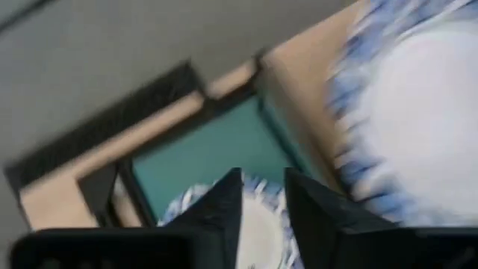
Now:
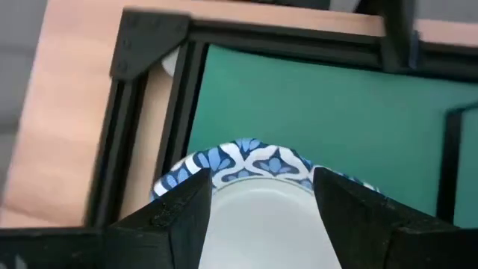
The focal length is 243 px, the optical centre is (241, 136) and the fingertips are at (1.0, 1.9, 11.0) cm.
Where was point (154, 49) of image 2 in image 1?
[106, 188]
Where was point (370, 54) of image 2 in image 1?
[206, 112]
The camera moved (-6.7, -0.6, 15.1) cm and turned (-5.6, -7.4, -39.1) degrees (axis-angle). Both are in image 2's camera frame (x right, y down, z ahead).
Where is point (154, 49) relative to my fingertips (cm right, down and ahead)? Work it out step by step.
In image 1: (106, 188)
Lens distortion: small
Corrected for the turn = (106, 188) rotated by (5.6, 7.4, 39.1) degrees = (148, 82)
Shift in y = 82 − 49 = 33 px
Pixels from centre = 82 − 136 = -54 px
Depth = (focal length × move down − pixels from centre × move ahead) / shift = (243 × (-0.6) − (-54) × 15.1) / 33 = (-145.8 − (-815.4)) / 33 = 669.6 / 33 = 20.3 cm
Right of the camera = (x − centre x) × depth / focal length = (154 − 241) × 20.3 / 243 = -7.3 cm
Down from the camera = (y − centre y) × depth / focal length = (49 − 136) × 20.3 / 243 = -7.3 cm
Offset = (right, down, depth) − fingertips = (-7.3, -7.3, 20.3) − (1.0, 1.9, 11.0) = (-8.3, -9.2, 9.3) cm
Between the fingers? no
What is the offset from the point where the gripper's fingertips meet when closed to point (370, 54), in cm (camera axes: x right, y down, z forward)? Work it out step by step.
In image 1: (206, 112)
Lens distortion: small
Corrected for the turn = (206, 112) rotated by (5.6, 7.4, 39.1) degrees = (266, 83)
Shift in x = 266 − 370 = -104 px
Pixels from centre = 266 − 241 = 25 px
Depth = (focal length × move right − pixels from centre × move ahead) / shift = (243 × (-6.7) − 25 × 15.1) / (-104) = (-1628.1 − 377.5) / (-104) = -2005.6 / (-104) = 19.3 cm
Right of the camera ≈ 10.4 cm
Down from the camera ≈ -6.7 cm
Offset = (right, down, depth) − fingertips = (10.4, -6.7, 19.3) − (1.0, 1.9, 11.0) = (9.4, -8.6, 8.3) cm
Between the fingers? no
